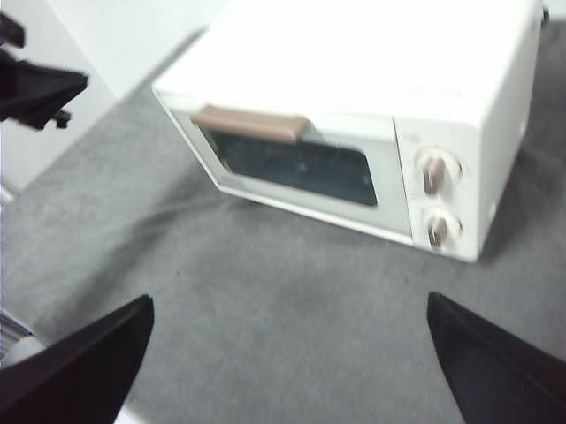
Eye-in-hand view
The three-part move needed to put the fingertips on the oven at (354,63) is 5.8 cm to the right, 6.6 cm up and 28.5 cm forward.
